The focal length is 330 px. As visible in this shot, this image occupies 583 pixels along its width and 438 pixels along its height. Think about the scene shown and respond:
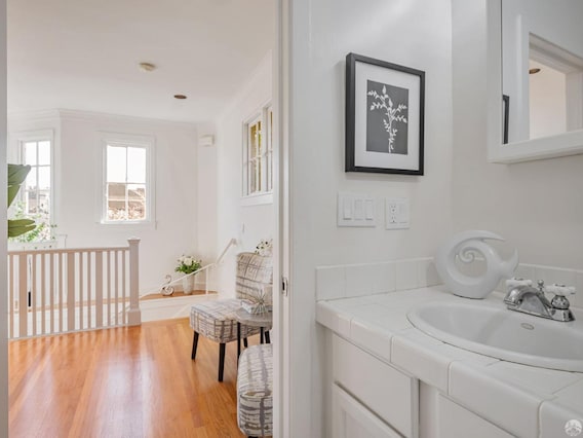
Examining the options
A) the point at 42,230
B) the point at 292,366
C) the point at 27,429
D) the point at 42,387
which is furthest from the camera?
the point at 42,230

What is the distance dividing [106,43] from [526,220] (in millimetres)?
3206

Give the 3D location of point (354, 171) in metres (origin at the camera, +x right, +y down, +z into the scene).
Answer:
(0.23, -0.17, 1.18)

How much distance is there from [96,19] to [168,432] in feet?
9.11

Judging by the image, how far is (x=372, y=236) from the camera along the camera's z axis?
1235mm

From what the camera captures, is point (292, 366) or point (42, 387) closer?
point (292, 366)

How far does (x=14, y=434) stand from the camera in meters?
1.89

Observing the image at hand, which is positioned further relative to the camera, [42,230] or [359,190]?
[42,230]

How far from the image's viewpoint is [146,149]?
505 cm

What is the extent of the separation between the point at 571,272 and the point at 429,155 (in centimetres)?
65

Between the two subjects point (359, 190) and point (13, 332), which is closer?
point (359, 190)

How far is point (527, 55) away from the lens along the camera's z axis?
3.56 ft

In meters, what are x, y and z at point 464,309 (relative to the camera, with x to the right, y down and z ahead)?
(0.57, 0.30, 1.07)

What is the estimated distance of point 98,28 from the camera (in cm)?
257

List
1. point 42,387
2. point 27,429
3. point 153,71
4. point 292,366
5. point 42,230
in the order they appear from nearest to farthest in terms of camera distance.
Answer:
1. point 292,366
2. point 27,429
3. point 42,387
4. point 153,71
5. point 42,230

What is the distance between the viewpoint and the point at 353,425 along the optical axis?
958 mm

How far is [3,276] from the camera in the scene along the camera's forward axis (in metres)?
0.99

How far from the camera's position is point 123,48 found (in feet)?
9.41

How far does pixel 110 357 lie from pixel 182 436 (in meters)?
1.45

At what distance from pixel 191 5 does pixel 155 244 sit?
3.56 metres

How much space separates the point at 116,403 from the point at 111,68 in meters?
2.90

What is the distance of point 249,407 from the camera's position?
4.99ft

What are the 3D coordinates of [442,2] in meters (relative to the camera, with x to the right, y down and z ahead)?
(0.65, -0.93, 1.40)
